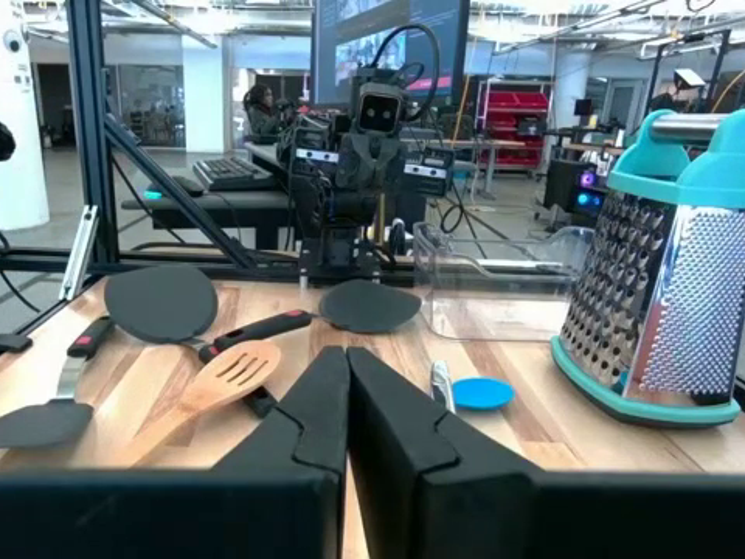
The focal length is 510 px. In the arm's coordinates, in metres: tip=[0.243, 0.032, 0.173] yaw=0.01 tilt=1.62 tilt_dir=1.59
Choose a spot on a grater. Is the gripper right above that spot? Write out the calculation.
Grater: pixel (647, 340)
Going straight down, the gripper lands: below the picture
Error right in the picture: about 0.278 m
Error up in the picture: about 0.282 m
Picture right, in the arm's axes = (cos(yaw), sin(yaw)) = (cos(0.01), sin(0.01)) = (1.000, 0.010)
Picture up, in the arm's axes = (-sin(yaw), cos(yaw)) = (-0.010, 1.000)
Move = error right * picture right + error up * picture up = 0.278 * (1.000, 0.010) + 0.282 * (-0.010, 1.000) = (0.275, 0.285) m
New position = tip + move = (0.243, 0.032) + (0.275, 0.285) = (0.518, 0.317) m
Length of the move = sqrt(0.275^2 + 0.285^2) = 0.396 m
Lined up (within 0.02 m)? 0.396 >= 0.02, so no
